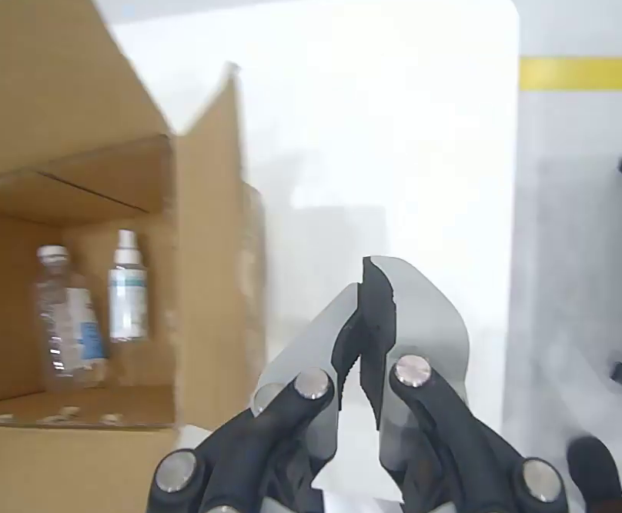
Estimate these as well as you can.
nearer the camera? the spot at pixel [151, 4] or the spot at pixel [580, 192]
The spot at pixel [580, 192].

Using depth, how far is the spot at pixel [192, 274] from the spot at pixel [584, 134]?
42.5 inches.

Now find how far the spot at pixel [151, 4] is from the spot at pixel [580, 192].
59.7 inches.

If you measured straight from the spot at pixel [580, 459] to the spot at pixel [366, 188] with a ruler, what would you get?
34.9 inches.

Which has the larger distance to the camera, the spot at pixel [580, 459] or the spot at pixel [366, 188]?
The spot at pixel [580, 459].

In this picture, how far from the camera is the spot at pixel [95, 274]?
20.7 inches.

